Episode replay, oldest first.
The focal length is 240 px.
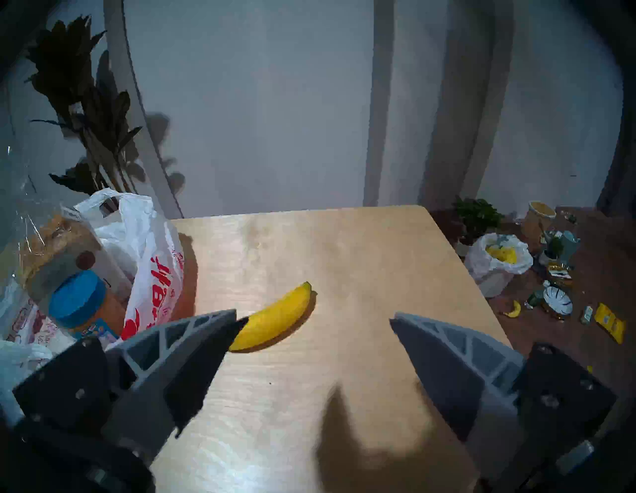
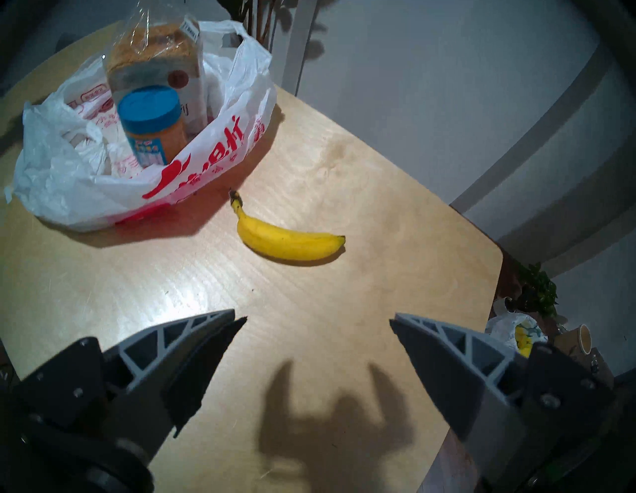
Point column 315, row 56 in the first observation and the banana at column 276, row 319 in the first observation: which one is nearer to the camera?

The banana at column 276, row 319 in the first observation

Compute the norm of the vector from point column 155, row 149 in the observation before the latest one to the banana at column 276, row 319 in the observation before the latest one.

1645 mm

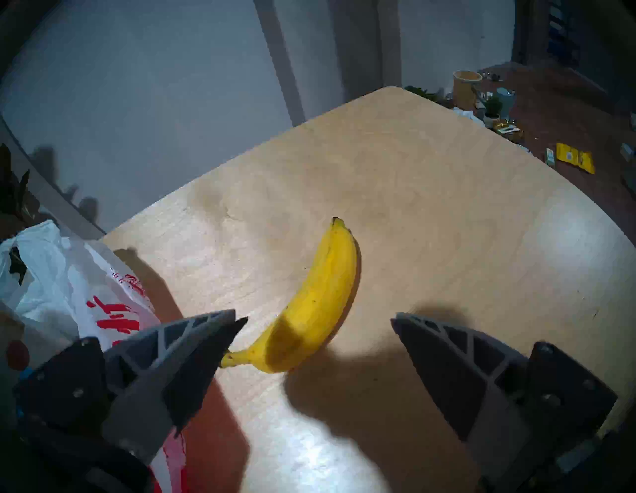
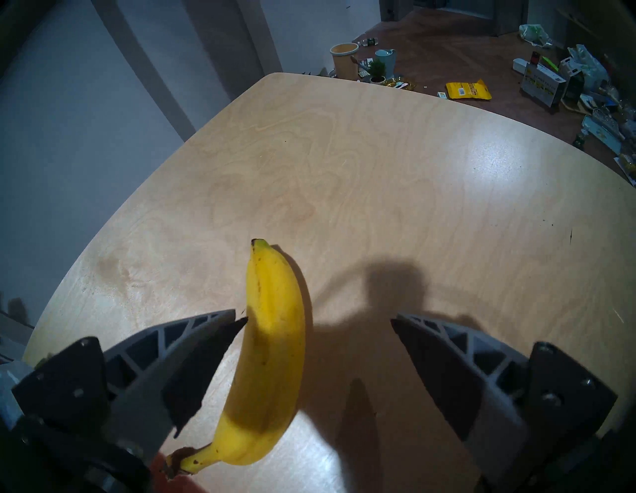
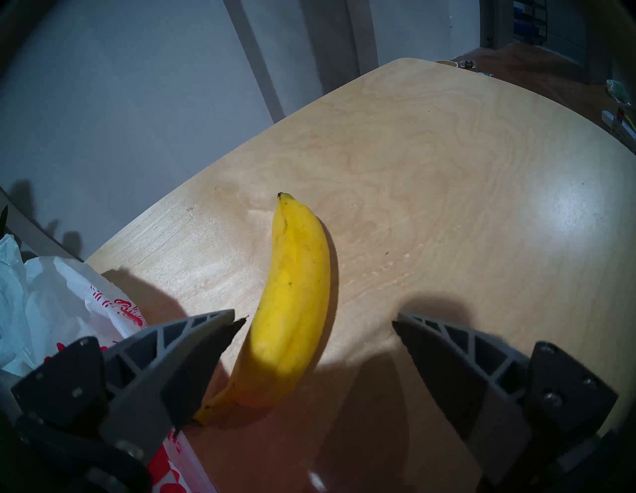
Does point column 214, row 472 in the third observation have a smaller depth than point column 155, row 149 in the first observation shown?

Yes

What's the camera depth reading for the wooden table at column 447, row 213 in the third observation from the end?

216 mm

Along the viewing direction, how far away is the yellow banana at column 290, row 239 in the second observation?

272 mm

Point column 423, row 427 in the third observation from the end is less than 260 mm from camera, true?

Yes

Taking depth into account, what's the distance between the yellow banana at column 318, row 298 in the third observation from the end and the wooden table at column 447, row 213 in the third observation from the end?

148 mm

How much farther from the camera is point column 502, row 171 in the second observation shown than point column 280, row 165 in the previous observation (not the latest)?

1005 mm

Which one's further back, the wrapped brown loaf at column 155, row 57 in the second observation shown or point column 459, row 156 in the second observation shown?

Point column 459, row 156 in the second observation shown

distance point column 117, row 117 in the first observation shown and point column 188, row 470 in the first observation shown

1510 mm

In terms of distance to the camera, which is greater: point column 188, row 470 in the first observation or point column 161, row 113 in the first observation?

Point column 161, row 113 in the first observation

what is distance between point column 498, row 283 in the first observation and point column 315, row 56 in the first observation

1390 mm

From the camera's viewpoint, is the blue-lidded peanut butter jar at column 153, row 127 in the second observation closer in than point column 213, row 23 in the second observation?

Yes

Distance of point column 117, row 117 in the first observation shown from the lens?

1037 mm

